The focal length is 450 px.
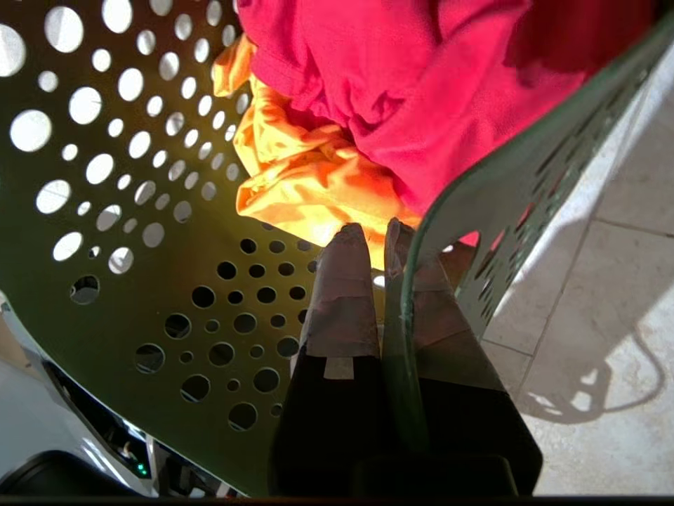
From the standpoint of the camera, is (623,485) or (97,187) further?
(623,485)

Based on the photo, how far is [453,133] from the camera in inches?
9.67

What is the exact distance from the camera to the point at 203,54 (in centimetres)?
28.7

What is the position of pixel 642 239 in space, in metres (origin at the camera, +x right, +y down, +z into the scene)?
(0.278, -0.013, 0.406)

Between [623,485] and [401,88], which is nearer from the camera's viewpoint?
[401,88]

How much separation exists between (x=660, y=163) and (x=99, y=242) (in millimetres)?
415

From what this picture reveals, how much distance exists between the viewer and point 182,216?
30.5 cm

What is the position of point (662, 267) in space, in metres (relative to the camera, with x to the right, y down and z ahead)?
(0.303, 0.013, 0.414)

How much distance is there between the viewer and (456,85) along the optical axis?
0.231 meters

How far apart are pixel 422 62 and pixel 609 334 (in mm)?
403

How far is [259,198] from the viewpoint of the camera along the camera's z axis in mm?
326

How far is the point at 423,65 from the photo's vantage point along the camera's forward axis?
23.7 cm

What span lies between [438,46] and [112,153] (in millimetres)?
180

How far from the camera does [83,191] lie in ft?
0.760

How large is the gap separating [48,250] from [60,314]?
0.045 m

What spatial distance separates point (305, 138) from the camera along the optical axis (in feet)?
0.966

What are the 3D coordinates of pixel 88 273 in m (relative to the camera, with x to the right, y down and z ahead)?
(-0.145, 0.012, 0.261)

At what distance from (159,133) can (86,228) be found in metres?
0.072

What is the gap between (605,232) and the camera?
1.372 feet

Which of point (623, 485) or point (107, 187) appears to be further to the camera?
point (623, 485)

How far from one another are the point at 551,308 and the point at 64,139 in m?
0.485
